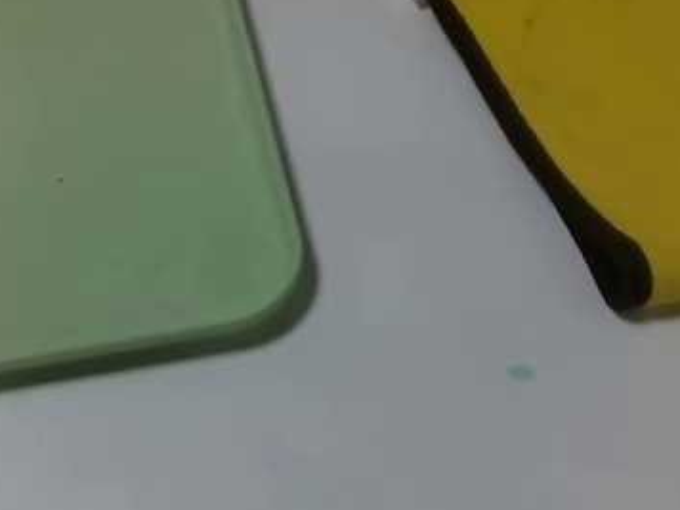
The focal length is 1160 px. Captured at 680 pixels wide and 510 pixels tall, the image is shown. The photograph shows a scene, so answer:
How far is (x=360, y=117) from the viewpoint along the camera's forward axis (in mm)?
481

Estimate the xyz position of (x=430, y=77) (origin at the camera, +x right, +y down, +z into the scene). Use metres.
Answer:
(0.037, -0.074, 0.493)

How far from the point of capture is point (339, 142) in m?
0.473

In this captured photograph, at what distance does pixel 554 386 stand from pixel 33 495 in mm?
184

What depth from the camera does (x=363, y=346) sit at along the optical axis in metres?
0.419

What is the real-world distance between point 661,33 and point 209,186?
201 mm

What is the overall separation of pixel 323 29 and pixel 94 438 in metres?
0.211

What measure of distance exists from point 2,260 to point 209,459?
114 mm

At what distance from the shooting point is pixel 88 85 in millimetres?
484

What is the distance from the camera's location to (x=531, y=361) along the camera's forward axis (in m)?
0.417

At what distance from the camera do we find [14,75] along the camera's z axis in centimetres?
48.6

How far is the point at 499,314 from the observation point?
428mm

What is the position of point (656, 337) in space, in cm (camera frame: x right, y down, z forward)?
(11.2, 3.0, 42.4)

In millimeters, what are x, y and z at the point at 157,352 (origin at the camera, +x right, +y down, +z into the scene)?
(-66, 35, 415)

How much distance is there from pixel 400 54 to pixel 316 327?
0.140 m

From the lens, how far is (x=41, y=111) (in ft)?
1.557

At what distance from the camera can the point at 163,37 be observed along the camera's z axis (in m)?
0.500

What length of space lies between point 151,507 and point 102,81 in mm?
192
